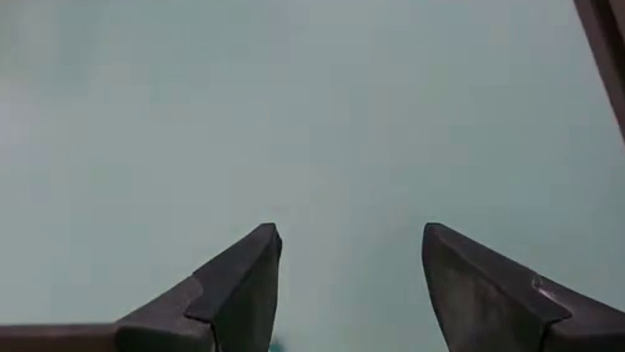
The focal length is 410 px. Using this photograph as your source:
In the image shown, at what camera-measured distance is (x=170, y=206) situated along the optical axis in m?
0.209

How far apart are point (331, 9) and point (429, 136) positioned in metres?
0.080

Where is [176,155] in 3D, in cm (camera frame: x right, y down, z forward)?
(-7.1, -1.1, 21.2)

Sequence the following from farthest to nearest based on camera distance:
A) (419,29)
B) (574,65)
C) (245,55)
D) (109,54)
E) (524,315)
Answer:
(109,54), (245,55), (419,29), (574,65), (524,315)

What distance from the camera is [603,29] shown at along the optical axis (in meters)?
0.162

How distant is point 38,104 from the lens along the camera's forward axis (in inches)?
9.62

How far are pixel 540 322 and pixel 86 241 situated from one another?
0.745 ft

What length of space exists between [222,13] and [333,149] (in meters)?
0.098

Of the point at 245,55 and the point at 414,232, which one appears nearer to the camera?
the point at 414,232

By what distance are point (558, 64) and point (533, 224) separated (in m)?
0.067

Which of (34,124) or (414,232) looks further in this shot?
(34,124)

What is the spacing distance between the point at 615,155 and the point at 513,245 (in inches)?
2.05

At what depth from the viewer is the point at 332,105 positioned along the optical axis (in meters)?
0.191

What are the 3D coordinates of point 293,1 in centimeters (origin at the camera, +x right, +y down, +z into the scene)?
(-1.0, -8.8, 20.3)

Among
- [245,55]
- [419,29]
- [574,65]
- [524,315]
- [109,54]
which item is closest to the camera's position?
[524,315]

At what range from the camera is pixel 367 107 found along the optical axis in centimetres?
18.6

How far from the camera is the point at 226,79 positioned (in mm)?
209

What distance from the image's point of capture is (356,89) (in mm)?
189

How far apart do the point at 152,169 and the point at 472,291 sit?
0.181 m

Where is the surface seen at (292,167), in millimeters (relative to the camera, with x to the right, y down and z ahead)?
(-10, -4, 192)

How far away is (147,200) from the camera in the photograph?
21.3 centimetres

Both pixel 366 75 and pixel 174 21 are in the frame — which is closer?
pixel 366 75

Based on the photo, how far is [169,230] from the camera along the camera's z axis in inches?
8.17
